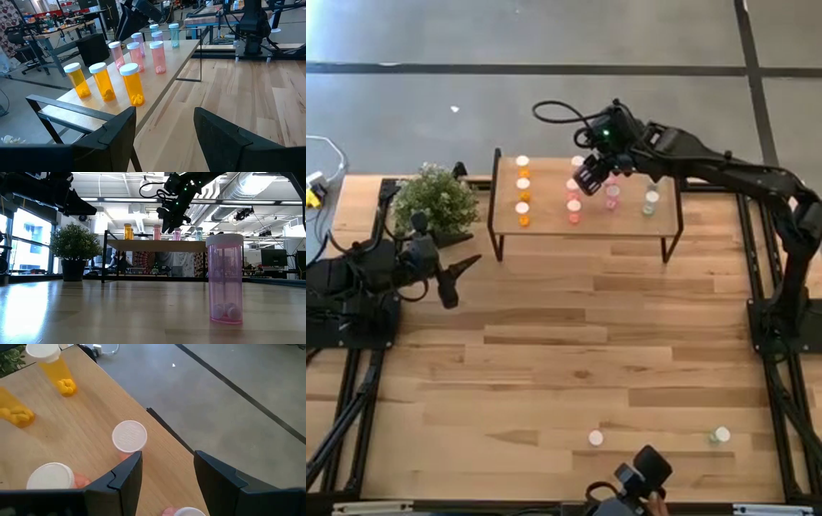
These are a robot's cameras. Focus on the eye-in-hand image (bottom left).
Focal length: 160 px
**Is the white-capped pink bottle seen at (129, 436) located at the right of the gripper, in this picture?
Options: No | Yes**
No

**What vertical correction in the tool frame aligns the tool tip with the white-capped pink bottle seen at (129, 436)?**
Up 1.1 centimetres.

